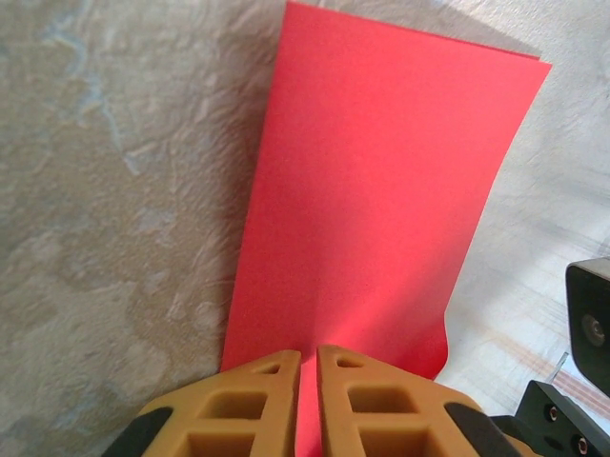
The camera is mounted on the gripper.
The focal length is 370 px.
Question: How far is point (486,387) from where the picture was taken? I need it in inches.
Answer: 10.8 in

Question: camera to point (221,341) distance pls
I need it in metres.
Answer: 0.074 m

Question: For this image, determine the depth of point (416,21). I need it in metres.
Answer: 0.069 m

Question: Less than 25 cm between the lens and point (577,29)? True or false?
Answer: true

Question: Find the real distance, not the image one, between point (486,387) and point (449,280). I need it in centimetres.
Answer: 19.1 cm

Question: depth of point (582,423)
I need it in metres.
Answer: 0.133 m

